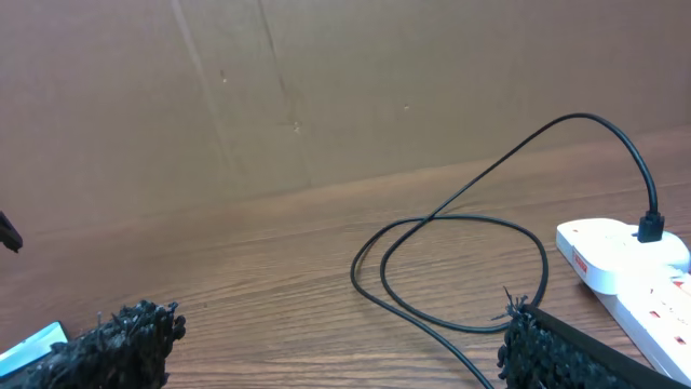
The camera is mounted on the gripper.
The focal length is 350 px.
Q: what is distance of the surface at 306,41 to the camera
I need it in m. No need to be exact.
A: 0.56
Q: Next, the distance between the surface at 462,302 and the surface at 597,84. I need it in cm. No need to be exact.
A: 44
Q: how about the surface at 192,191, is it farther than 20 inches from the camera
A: yes
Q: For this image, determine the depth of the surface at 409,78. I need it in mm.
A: 565
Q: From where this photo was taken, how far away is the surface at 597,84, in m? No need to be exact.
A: 0.54
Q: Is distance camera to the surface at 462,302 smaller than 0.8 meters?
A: yes
